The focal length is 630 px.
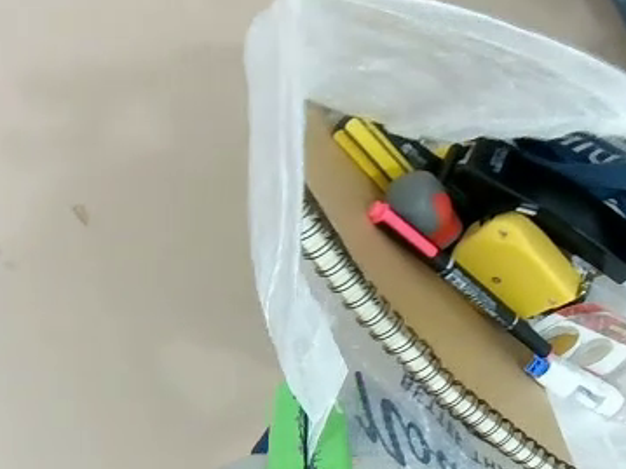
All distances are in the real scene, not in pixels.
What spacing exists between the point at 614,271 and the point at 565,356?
61 millimetres

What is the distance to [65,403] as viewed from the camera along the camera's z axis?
0.36 m

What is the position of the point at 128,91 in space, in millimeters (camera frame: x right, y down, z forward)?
(-101, -78, 329)

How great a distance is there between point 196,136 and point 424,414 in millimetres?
198

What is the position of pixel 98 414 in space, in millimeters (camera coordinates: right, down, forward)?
(-134, 112, 369)

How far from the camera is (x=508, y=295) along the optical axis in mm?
306

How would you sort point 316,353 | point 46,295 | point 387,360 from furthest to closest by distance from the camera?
1. point 46,295
2. point 387,360
3. point 316,353

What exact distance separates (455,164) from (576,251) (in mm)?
76

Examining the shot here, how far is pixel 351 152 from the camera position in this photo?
1.007ft

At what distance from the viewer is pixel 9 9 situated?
310 mm

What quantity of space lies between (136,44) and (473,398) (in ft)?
0.81

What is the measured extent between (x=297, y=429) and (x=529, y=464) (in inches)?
6.24

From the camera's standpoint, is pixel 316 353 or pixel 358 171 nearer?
pixel 316 353

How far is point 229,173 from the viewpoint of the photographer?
1.136 ft

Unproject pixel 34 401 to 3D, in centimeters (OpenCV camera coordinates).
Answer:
(-17.6, 10.5, 36.3)

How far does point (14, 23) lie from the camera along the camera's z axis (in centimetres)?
31.2

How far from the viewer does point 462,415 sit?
0.23 m

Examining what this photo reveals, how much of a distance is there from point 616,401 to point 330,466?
0.909 ft

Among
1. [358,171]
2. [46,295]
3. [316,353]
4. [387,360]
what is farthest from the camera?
[46,295]

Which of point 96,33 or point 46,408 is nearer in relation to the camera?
point 96,33

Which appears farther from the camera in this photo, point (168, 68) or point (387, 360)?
point (168, 68)

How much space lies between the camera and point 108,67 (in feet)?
1.07

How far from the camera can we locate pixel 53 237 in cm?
34.2
